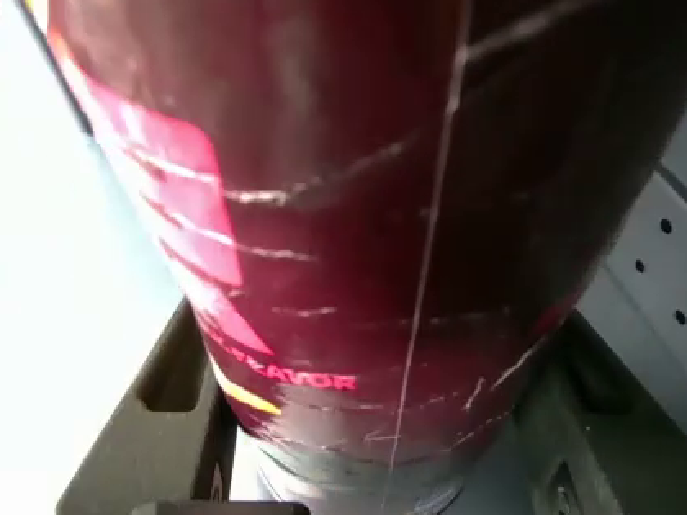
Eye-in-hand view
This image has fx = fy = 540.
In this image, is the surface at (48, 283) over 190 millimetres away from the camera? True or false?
true
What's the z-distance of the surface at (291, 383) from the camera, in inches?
2.6 inches
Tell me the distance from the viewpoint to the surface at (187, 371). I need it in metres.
0.094 metres
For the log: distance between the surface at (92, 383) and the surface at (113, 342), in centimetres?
2.1 centimetres
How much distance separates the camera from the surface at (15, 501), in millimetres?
206 millimetres
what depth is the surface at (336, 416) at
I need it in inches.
2.8 inches
